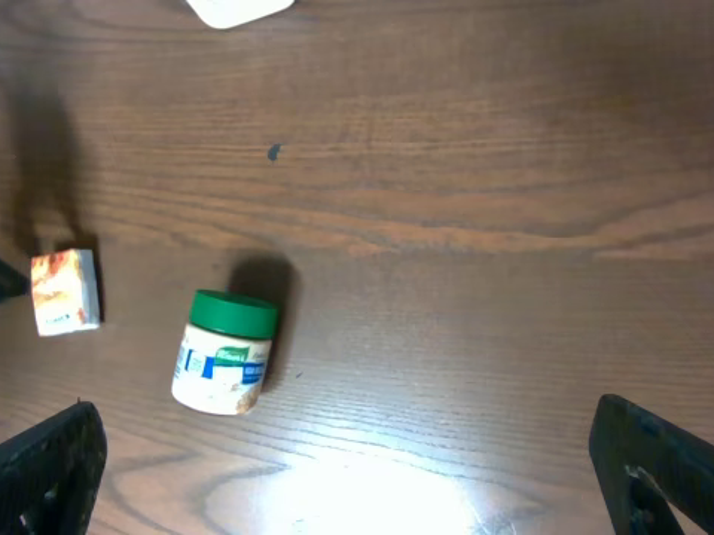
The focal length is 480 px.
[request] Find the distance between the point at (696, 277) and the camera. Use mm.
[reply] 333 mm, roughly.
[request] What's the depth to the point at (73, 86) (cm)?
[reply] 47 cm or so.
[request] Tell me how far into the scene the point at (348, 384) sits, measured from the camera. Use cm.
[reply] Close to 39 cm.
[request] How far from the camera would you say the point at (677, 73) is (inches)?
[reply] About 14 in.
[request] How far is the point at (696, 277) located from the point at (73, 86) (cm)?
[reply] Best guess: 57 cm.
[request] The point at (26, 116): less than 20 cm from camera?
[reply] no
